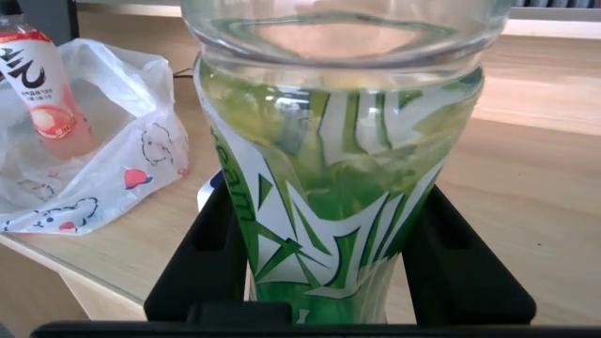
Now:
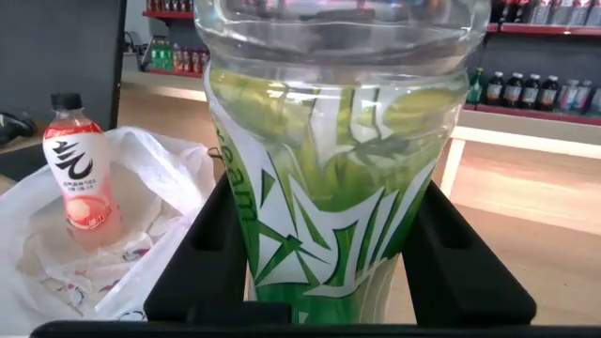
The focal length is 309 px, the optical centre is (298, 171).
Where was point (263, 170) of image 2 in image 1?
moved
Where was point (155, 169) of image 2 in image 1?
[113, 80]
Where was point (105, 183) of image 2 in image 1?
[65, 94]
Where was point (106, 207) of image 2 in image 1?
[70, 117]
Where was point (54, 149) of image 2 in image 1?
[2, 57]
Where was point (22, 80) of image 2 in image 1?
out of view
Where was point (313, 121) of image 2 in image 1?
moved
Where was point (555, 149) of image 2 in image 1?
[524, 33]
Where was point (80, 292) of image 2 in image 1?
[51, 189]
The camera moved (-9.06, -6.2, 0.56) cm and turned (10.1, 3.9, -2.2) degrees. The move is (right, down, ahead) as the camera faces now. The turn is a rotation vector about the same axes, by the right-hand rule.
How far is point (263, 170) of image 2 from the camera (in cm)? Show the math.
Match in image 1: it moved, so can't triangulate
Estimated depth ≈ 7.3 cm
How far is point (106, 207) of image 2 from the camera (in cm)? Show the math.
Match in image 1: (70, 117)
Lens distortion: small
Corrected for the turn = (70, 117) rotated by (-10.1, -3.9, 2.2) degrees = (42, 161)
Shift in x = 42 − 106 = -64 px
Pixels from centre = 42 − 298 = -256 px
Depth = (focal length × move right − pixels from centre × move ahead) ÷ shift = (309 × (-9.06) − (-256) × 0.56) ÷ (-64) = (-2799.54 − (-143.36)) ÷ (-64) = -2656.18 ÷ (-64) = 41.5 cm
